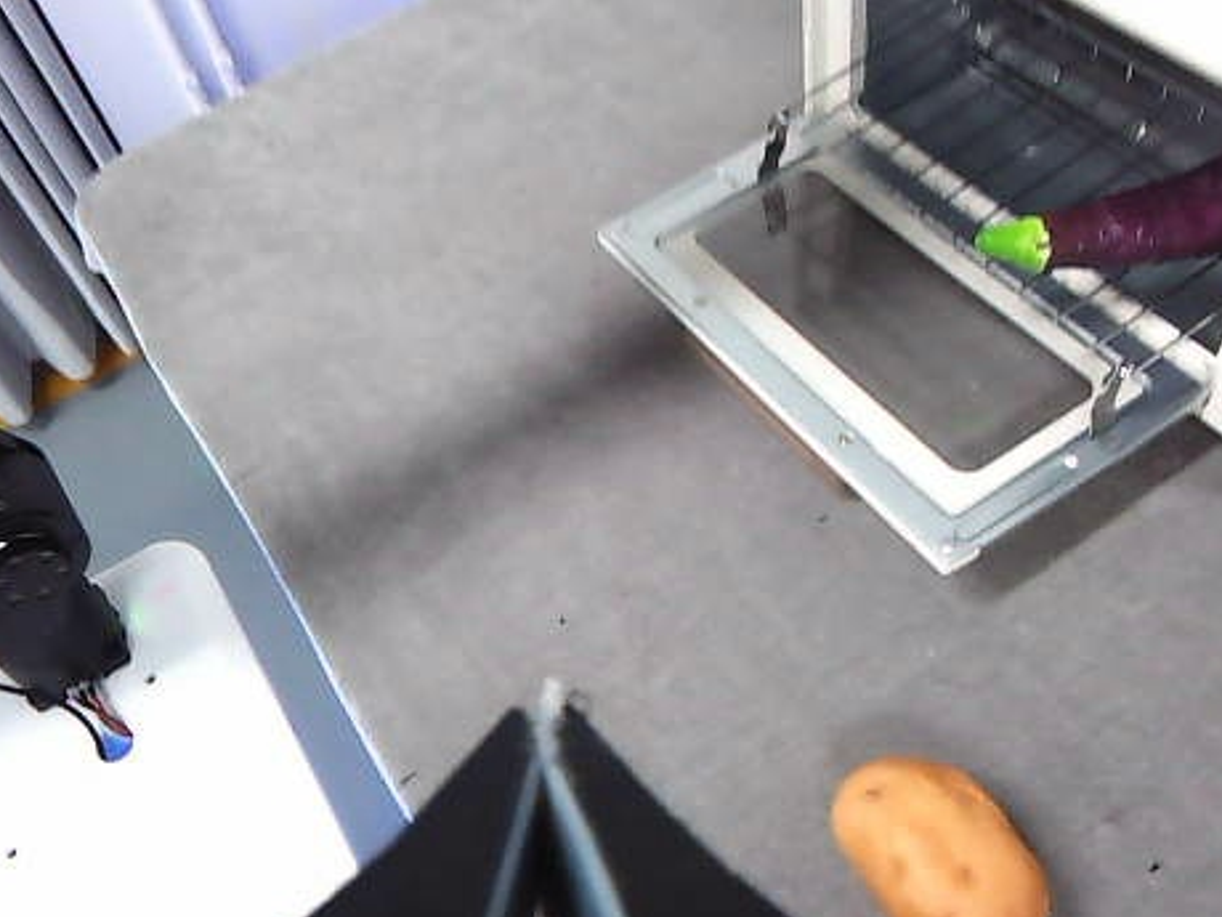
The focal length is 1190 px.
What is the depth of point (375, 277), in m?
0.764
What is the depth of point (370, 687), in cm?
60.6
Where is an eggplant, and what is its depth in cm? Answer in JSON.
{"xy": [1212, 208], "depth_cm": 53.4}
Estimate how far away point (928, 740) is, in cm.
54.4
